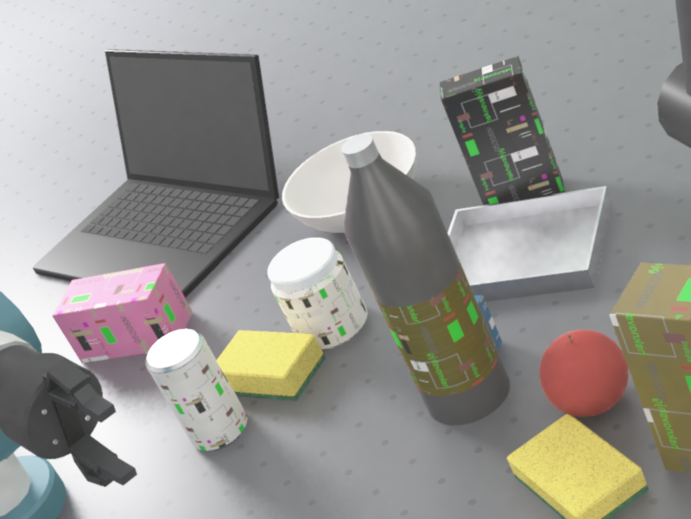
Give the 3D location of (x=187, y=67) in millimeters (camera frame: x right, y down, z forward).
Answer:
(-211, -256, 1974)

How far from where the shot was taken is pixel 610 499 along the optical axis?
1.277 metres

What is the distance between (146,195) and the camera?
2.075m

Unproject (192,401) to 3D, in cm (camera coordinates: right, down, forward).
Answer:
(-15.9, 14.7, 153.2)

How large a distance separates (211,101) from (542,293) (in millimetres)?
600

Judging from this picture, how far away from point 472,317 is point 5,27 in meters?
1.763

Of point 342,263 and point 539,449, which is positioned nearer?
point 539,449

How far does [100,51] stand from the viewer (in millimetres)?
2611

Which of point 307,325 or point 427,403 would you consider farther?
point 307,325

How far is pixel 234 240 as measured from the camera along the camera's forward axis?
6.203 feet

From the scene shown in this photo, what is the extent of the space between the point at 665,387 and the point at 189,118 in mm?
952

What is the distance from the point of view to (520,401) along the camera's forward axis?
4.767 feet

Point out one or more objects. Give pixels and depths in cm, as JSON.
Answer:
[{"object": "can", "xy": [196, 389], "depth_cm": 152.6}, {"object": "jar", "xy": [317, 291], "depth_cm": 159.4}]

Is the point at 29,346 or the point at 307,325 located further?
the point at 307,325

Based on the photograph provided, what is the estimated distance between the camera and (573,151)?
177.5 cm

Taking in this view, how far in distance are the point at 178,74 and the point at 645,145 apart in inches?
25.30

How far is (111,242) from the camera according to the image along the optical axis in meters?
2.006

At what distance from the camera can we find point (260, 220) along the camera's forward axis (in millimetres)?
1919
